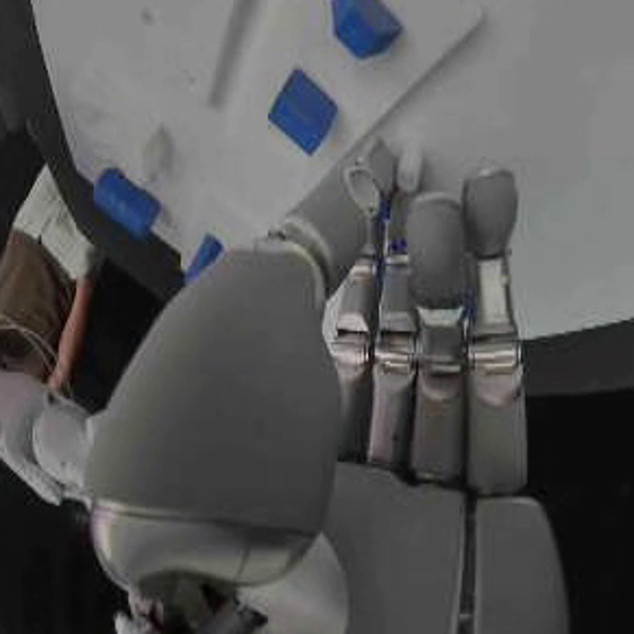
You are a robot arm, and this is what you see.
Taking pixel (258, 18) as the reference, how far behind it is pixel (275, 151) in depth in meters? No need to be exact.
Roughly 0.05 m.

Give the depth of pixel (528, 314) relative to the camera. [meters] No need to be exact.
Roughly 0.16 m.

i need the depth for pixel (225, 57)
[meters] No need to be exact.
Roughly 0.11 m.

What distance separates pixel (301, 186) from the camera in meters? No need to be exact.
Roughly 0.15 m.

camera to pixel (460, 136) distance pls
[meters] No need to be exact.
Roughly 0.10 m.

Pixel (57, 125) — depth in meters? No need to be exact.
Roughly 0.22 m.

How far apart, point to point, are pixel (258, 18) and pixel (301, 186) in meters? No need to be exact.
Roughly 0.07 m.

